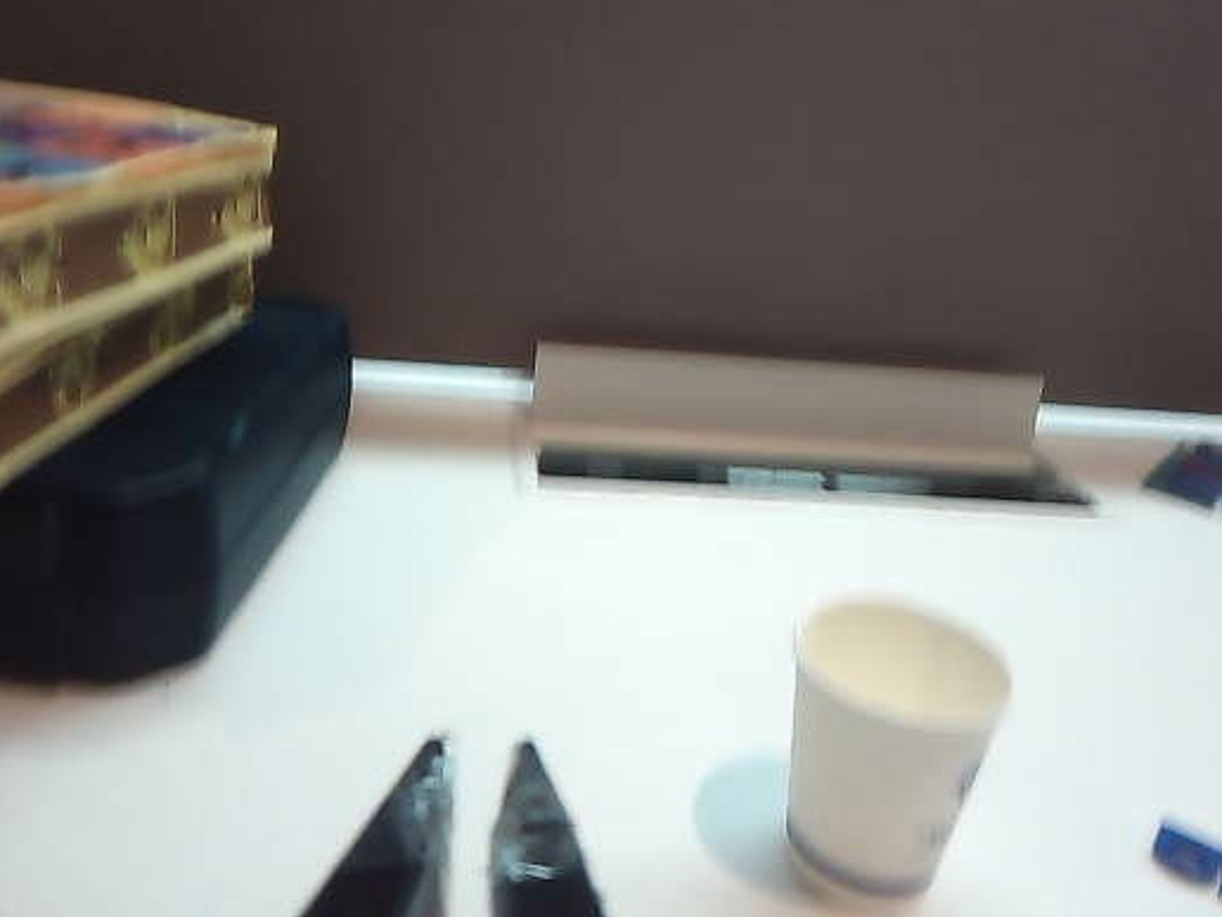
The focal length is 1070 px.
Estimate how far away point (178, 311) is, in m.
0.527
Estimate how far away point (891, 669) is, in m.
0.399
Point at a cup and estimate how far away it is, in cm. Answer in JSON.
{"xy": [886, 728], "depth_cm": 33.8}
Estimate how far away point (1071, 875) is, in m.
0.397
